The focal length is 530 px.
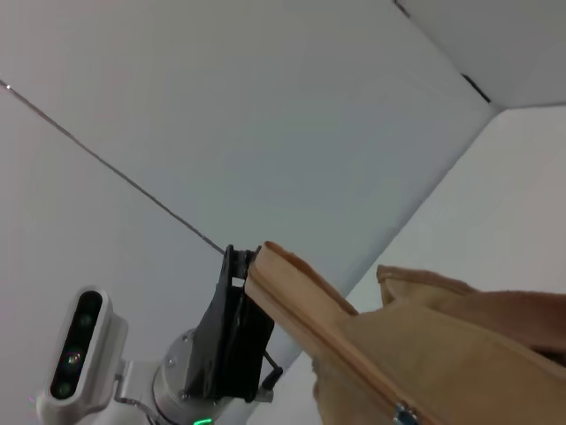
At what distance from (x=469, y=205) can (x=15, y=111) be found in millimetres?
543

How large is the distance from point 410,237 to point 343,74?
0.23 m

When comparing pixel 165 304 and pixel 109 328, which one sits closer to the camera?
pixel 109 328

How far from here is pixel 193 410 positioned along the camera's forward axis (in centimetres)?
32.2

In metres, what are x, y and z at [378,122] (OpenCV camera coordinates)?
(0.122, -0.123, 0.725)

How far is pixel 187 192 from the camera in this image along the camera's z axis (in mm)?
683

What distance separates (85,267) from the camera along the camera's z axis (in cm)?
67.1

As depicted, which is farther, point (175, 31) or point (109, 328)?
point (175, 31)

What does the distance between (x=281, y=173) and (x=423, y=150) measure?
0.20m

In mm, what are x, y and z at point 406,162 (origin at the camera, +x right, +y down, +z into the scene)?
(163, -71, 745)

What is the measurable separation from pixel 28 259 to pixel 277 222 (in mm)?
309

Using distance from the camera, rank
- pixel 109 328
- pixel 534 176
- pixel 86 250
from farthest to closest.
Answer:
pixel 86 250 > pixel 534 176 > pixel 109 328

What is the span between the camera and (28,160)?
0.63m

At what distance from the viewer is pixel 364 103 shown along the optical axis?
715mm

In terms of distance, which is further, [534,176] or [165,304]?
[165,304]

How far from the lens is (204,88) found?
66.4 cm

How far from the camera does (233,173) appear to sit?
27.28 inches

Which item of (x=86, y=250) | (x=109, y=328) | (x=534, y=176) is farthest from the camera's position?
(x=86, y=250)

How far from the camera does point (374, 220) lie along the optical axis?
75.1cm

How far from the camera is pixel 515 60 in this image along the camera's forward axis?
639 millimetres

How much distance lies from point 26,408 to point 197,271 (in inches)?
10.87

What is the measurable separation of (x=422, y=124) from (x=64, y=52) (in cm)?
46.1

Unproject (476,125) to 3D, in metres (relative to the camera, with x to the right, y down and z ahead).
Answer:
(0.264, -0.124, 0.759)
